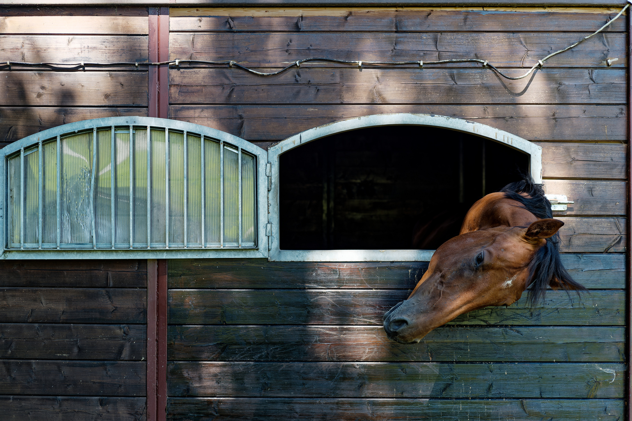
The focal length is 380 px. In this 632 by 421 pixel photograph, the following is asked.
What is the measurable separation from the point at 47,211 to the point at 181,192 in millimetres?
672

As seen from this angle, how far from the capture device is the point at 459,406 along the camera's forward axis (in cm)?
193

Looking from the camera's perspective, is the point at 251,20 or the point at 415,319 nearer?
the point at 415,319

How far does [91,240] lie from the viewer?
1905 millimetres

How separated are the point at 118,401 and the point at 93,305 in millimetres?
503

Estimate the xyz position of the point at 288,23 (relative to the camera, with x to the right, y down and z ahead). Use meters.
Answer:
(-0.14, -0.97, 1.97)

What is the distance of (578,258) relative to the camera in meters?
1.94

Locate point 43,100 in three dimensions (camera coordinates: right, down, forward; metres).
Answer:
(-1.39, -0.56, 1.95)

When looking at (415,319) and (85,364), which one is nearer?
(415,319)

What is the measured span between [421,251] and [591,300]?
91cm

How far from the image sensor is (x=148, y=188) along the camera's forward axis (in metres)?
1.90

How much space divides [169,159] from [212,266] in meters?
0.58

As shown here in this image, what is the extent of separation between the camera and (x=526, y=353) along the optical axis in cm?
194

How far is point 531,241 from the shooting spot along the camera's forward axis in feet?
4.99

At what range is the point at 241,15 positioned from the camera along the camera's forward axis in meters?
1.97

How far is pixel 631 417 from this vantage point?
1926 millimetres

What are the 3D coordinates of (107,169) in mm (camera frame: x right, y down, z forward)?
(-1045, -207, 1913)

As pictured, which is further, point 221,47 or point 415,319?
point 221,47

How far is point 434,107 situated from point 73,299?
2.08 m

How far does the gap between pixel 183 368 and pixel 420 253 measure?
1.33m

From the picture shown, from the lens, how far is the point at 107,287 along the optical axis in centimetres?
193
